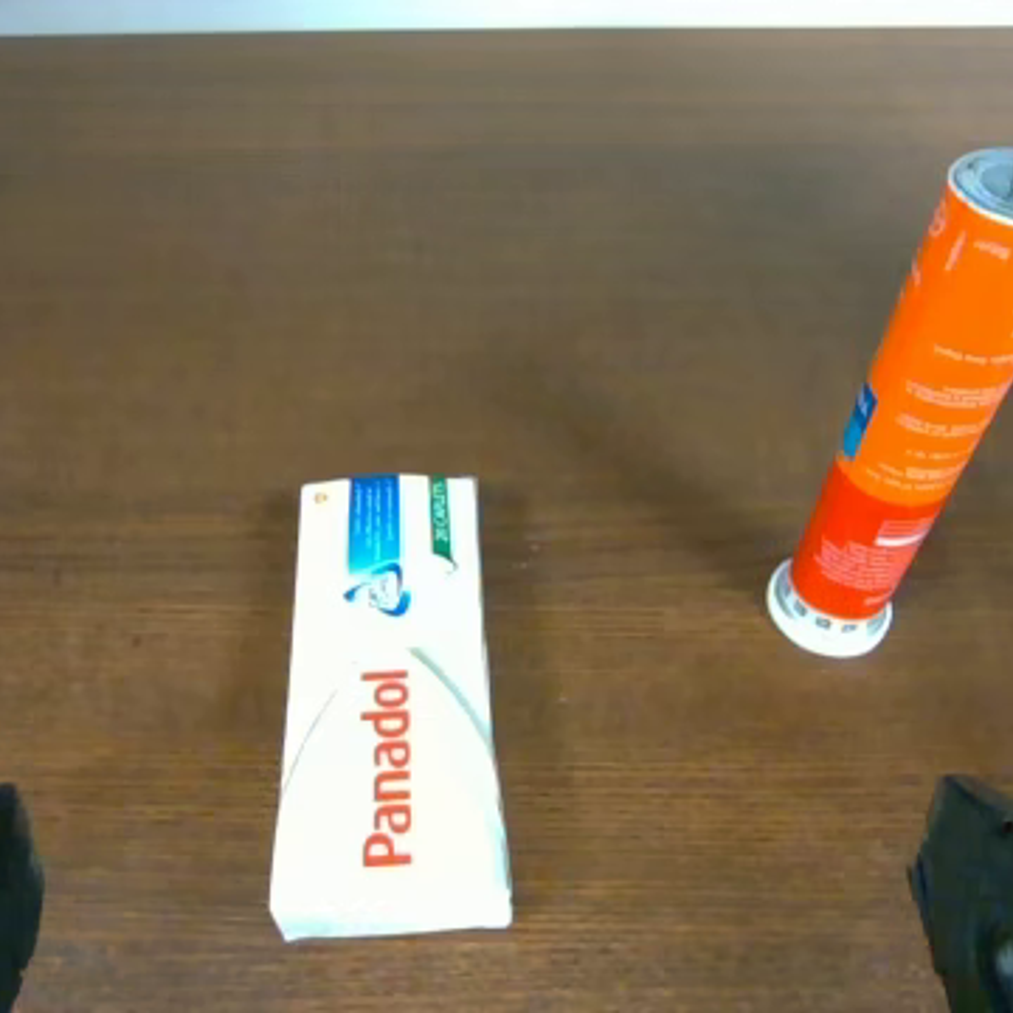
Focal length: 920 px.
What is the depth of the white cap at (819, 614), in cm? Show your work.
True span ≈ 3.2 cm
Edges: (768, 592), (876, 640)
Apparent span = √((876 − 768)² + (640 − 592)²) = 118 px
Distance = focal length × true span ÷ apparent span = 920 × 3.2 ÷ 118 = 24.9 cm
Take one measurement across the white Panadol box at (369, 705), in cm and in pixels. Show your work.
True span ≈ 4.8 cm
Edges: (289, 710), (488, 699)
Apparent span = √((488 − 289)² + (710 − 699)²) = 199 px
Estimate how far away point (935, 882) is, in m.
0.093
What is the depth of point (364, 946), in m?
0.209
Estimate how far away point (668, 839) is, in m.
0.226
